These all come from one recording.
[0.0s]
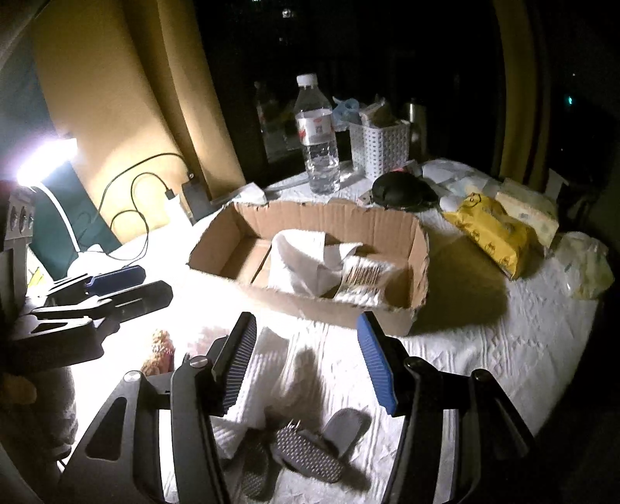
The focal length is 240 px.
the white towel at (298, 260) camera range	27.7 cm
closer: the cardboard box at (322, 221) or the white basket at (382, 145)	the cardboard box
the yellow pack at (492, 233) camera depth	24.3 cm
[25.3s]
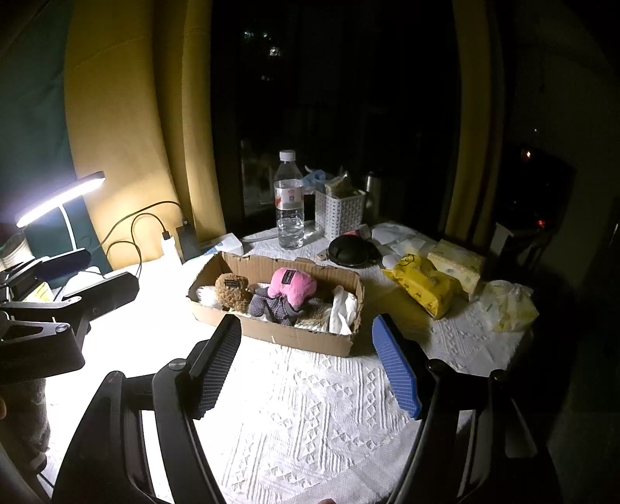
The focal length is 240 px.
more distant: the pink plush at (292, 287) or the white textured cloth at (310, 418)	the pink plush
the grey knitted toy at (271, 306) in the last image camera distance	35.8 cm
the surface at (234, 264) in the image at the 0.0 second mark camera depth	33.1 cm
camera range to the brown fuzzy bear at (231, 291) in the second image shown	34.8 cm
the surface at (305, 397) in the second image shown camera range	27.3 cm
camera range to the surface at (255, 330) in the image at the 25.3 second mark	32.8 cm
